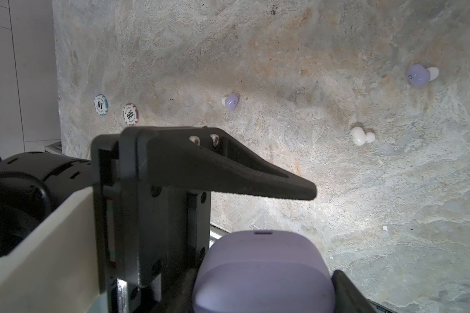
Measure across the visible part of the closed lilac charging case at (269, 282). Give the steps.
Actual span ≈ 5.4 cm
Edges: (194, 282), (332, 282)
Apparent span = 332 - 194 = 138 px
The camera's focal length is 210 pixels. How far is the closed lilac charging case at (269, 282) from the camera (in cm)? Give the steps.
Distance = focal length · actual span / apparent span = 210 · 5.4 / 138 = 8.2 cm
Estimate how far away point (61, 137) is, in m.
0.534
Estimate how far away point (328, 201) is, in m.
0.291
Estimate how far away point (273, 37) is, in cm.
28.3
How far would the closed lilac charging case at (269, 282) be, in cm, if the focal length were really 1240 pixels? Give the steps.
Distance = focal length · actual span / apparent span = 1240 · 5.4 / 138 = 48.5 cm
